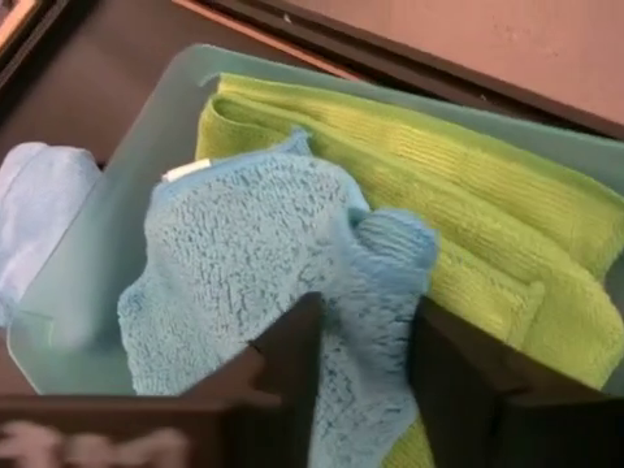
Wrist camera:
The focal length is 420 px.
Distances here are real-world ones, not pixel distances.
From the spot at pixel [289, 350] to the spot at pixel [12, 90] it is 54.7 centimeters.
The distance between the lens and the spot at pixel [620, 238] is 12.2 centimeters.
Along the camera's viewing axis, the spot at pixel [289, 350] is 7.1 centimeters out.
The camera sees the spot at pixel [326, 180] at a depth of 14.1 centimeters.
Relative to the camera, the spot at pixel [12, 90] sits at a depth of 46.8 centimeters.
